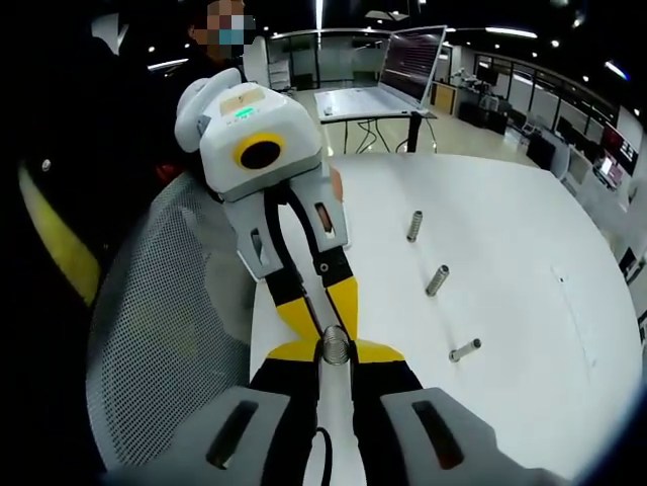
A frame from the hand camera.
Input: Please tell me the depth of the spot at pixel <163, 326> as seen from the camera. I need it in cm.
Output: 16.7
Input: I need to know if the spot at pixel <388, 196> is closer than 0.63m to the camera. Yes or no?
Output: Yes
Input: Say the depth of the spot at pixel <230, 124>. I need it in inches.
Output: 3.2
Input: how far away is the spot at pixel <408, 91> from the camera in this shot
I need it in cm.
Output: 42.2
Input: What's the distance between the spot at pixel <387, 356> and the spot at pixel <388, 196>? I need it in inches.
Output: 14.9
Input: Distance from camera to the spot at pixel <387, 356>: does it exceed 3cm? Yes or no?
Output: Yes
